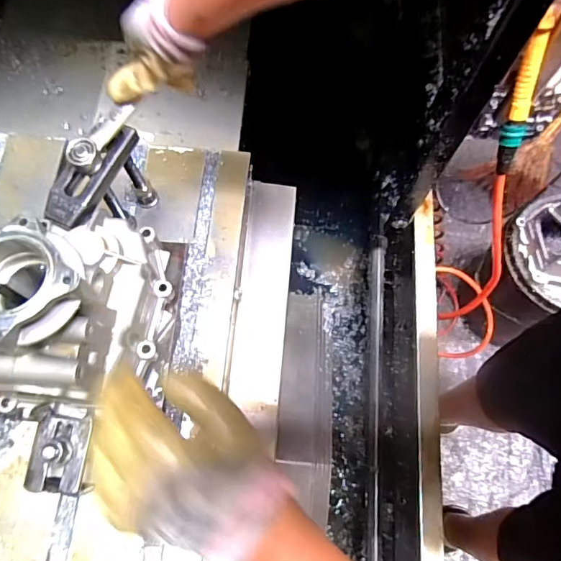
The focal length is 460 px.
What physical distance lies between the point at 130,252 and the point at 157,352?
129 millimetres

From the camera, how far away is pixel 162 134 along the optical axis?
78.0 centimetres

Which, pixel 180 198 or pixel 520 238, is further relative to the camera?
pixel 520 238

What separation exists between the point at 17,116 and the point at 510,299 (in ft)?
3.849

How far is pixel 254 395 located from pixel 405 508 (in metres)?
0.382

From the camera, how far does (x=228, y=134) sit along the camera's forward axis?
83.7 centimetres

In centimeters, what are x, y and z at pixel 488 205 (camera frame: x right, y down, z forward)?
(66.2, -23.7, 151.6)

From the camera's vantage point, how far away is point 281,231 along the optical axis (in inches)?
30.21

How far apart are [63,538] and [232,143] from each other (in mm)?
656

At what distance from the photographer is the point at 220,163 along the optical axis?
27.14 inches

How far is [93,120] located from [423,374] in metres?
0.700

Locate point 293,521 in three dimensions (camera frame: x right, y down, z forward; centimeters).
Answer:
(0.9, 16.0, 30.0)

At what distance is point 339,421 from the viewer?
97.7 centimetres

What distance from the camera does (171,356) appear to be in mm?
571

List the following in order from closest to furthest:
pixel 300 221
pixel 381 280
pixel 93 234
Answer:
pixel 93 234, pixel 381 280, pixel 300 221

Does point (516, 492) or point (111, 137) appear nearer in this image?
point (111, 137)

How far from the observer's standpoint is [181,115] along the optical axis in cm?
80.4

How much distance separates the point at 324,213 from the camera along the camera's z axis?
3.905 feet

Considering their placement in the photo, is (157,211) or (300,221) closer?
(157,211)

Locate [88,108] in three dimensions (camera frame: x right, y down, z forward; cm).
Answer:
(-32.0, -28.5, 76.9)

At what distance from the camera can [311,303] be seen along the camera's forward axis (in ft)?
3.165

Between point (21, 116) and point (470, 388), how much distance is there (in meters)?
1.043

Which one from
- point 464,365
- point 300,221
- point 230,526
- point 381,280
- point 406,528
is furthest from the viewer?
point 464,365
